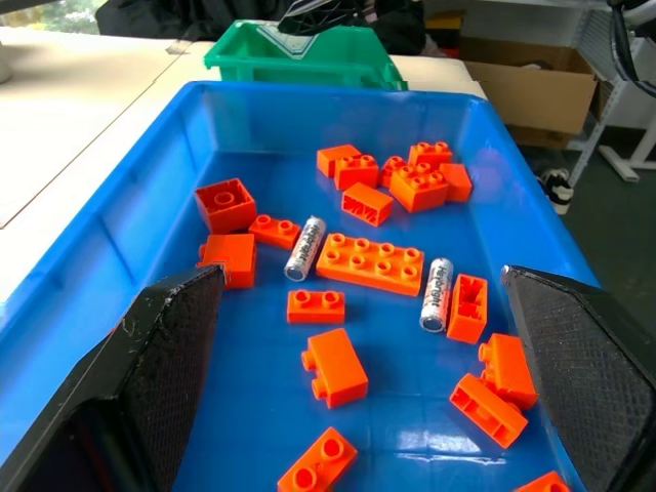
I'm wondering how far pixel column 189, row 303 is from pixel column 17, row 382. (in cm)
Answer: approximately 11.3 centimeters
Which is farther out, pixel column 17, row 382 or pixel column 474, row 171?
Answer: pixel column 474, row 171
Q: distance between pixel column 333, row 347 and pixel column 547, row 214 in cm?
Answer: approximately 13.0 centimeters
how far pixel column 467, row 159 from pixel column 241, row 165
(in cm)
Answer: approximately 18.1 centimeters
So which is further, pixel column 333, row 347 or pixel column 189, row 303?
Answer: pixel column 333, row 347
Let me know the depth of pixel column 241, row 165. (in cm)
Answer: approximately 33.1 centimeters
